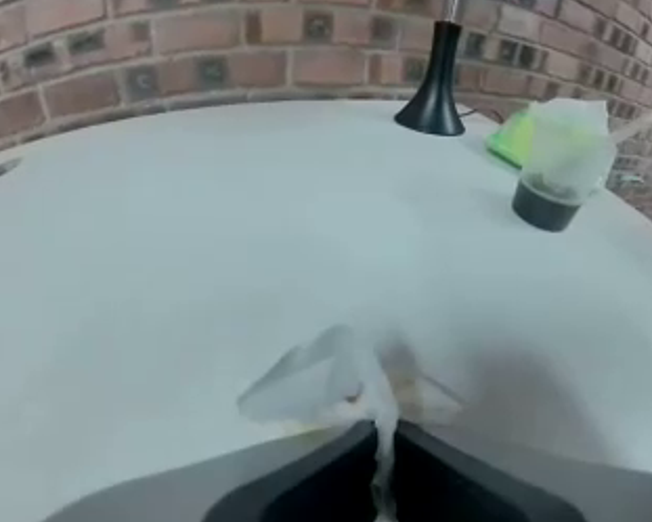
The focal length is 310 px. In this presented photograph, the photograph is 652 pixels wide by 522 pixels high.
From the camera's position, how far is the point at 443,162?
0.294 meters

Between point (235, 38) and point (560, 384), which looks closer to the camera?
point (560, 384)

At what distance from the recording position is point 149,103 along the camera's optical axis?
411 mm

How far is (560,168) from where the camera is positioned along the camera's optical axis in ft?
0.594

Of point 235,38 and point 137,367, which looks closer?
point 137,367

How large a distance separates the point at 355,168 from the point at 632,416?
26.5cm

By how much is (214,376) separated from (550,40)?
783mm

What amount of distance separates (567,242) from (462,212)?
0.285 feet

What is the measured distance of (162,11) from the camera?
13.29 inches

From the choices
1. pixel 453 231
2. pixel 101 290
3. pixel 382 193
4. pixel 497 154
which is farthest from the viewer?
pixel 497 154

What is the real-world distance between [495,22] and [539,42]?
0.130 metres

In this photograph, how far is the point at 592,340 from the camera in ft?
0.440

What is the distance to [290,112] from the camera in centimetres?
40.6

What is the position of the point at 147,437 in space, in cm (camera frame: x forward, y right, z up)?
(11.1, -7.2, -6.8)

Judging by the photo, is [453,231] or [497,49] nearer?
[453,231]

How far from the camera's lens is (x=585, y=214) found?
23.2 cm

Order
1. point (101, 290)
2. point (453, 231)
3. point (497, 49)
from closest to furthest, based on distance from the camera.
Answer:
1. point (101, 290)
2. point (453, 231)
3. point (497, 49)

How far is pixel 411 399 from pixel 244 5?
0.489 m

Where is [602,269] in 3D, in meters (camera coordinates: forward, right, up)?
(0.176, 0.199, -0.006)

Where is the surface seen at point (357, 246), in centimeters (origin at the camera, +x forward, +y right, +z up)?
(19.4, 1.9, 0.9)

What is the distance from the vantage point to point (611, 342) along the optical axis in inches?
5.16

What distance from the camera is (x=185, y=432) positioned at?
0.113 meters

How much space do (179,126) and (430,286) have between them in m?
0.360
